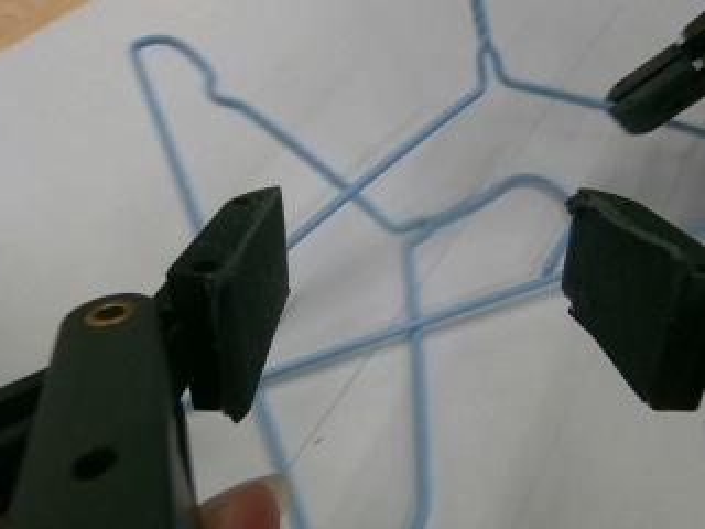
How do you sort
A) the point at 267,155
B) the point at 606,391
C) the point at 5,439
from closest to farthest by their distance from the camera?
the point at 5,439, the point at 606,391, the point at 267,155

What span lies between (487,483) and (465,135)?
0.194m

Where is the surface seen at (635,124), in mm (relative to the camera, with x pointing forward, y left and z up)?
(221, -138, 69)

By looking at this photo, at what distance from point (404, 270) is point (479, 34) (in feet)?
0.650

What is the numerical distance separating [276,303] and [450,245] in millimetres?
162

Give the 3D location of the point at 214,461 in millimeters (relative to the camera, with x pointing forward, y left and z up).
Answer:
(199, 56, -80)

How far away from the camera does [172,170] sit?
270 mm

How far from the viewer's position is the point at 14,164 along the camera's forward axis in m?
0.271

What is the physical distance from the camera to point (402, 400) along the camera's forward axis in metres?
0.211

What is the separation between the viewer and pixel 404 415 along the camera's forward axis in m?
0.208

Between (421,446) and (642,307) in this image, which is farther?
(421,446)

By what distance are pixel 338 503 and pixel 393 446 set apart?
0.103 feet

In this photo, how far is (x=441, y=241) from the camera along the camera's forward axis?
251 mm

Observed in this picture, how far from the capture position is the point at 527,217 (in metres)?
0.258

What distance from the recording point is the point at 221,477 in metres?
0.197

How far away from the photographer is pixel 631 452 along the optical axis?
0.655 feet

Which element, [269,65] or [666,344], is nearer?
[666,344]

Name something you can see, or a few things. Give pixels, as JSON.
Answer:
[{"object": "crossed wires", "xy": [415, 236]}]
